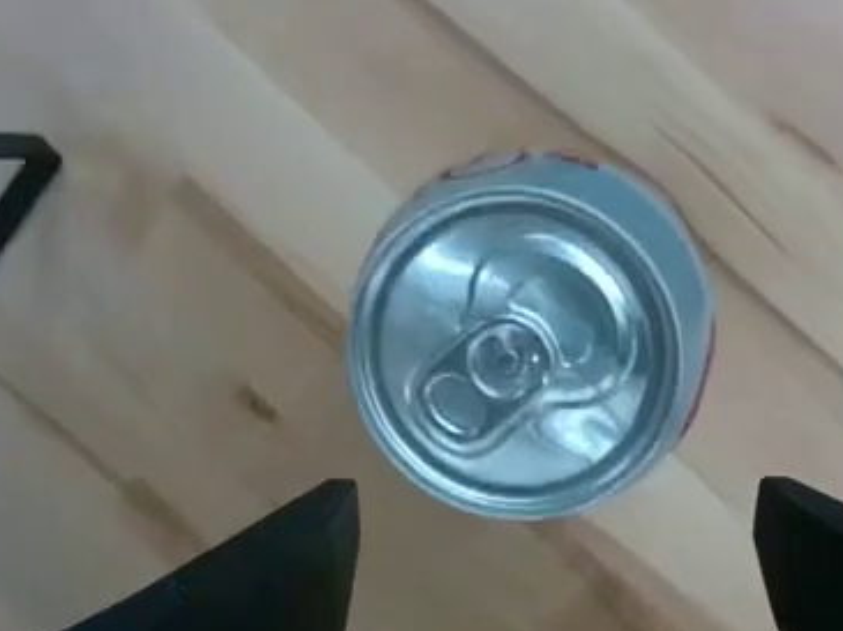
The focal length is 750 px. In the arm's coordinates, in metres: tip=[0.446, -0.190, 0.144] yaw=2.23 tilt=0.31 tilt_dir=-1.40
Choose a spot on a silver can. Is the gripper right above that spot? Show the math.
Silver can: pixel (530, 352)
Where the gripper would land: (592, 486)
Gap right in the image ~ -0.011 m
Gap up in the image ~ 0.022 m
Image right, in the arm's axes = (cos(yaw), sin(yaw)) = (cos(2.23), sin(2.23)) = (-0.612, 0.790)
Image up, in the arm's axes = (-sin(yaw), cos(yaw)) = (-0.790, -0.612)
Move = gap right * image right + gap up * image up = -0.011 * (-0.612, 0.790) + 0.022 * (-0.790, -0.612) = (-0.011, -0.022) m
Goal = tip + move = (0.446, -0.190) + (-0.011, -0.022) = (0.435, -0.212) m
Distance to move = sqrt((-0.011)**2 + (-0.022)**2) = 0.025 m
Lined up (within 0.02 m)? 0.025 >= 0.02, so no
